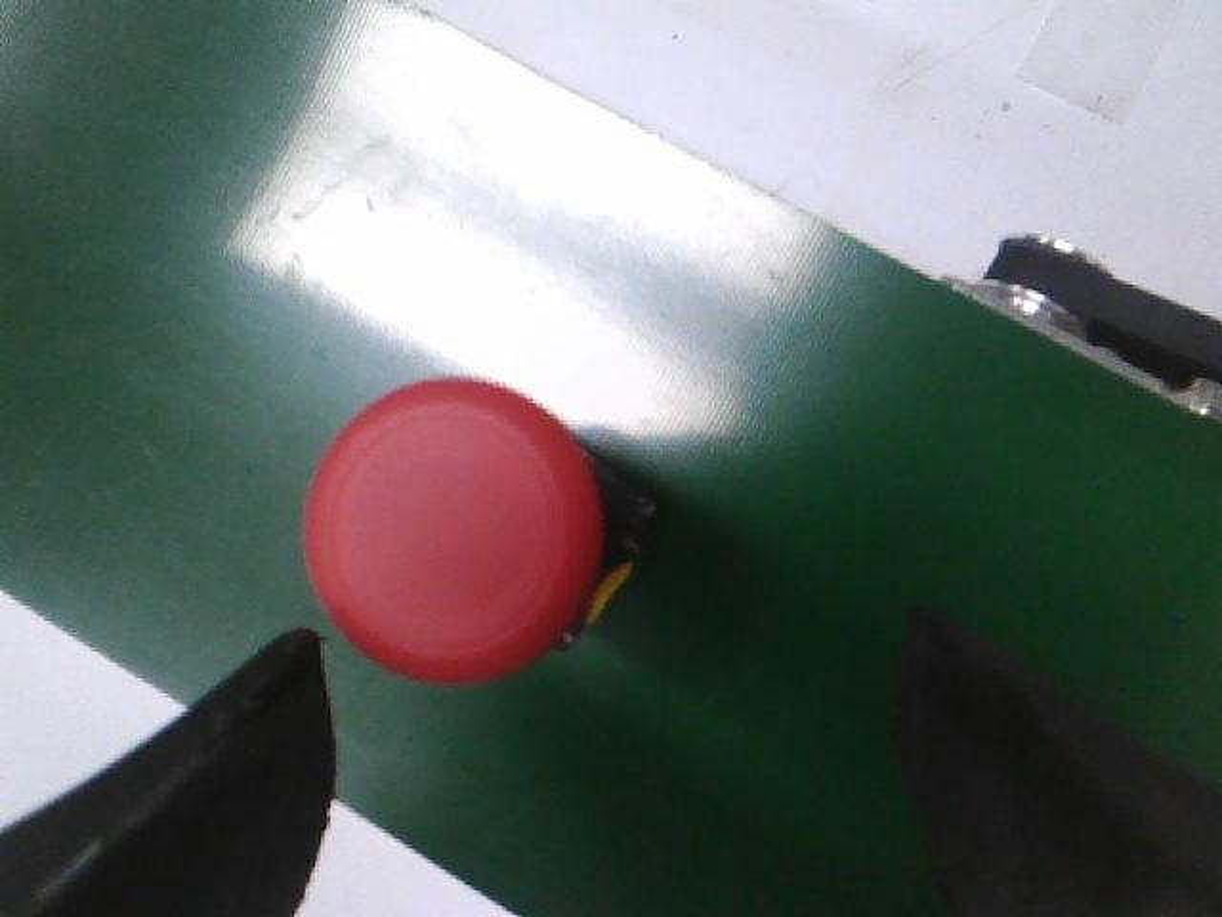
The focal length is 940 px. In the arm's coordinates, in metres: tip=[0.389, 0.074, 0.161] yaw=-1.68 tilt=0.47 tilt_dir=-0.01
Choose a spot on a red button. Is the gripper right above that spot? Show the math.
Red button: at (455, 505)
Where the gripper would land: (645, 635)
Offset right in the picture ~ -0.019 m
Offset up in the picture ~ 0.023 m
Picture right, in the arm's axes = (cos(yaw), sin(yaw)) = (cos(-1.68), sin(-1.68)) = (-0.109, -0.994)
Picture up, in the arm's axes = (-sin(yaw), cos(yaw)) = (0.994, -0.109)
Move = offset right * picture right + offset up * picture up = -0.019 * (-0.109, -0.994) + 0.023 * (0.994, -0.109) = (0.025, 0.016) m
New position = tip + move = (0.389, 0.074) + (0.025, 0.016) = (0.414, 0.090) m
Length of the move = sqrt(0.025**2 + 0.016**2) = 0.030 m
Lined up (within 0.02 m)? 0.030 >= 0.02, so no
